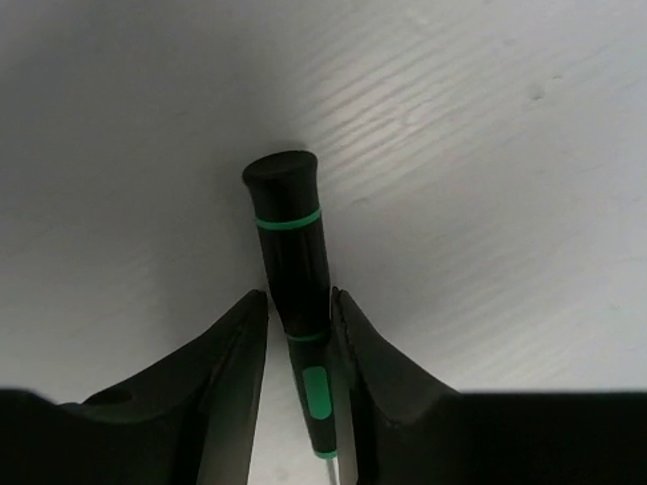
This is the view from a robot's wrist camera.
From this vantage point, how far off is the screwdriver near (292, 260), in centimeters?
13.0 centimeters
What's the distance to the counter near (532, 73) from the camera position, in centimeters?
13.0 centimeters
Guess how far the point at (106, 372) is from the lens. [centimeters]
15.1 centimeters
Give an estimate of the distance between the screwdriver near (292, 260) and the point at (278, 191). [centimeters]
1.9 centimeters
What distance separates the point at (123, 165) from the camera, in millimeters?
127 millimeters
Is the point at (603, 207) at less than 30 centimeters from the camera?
Yes
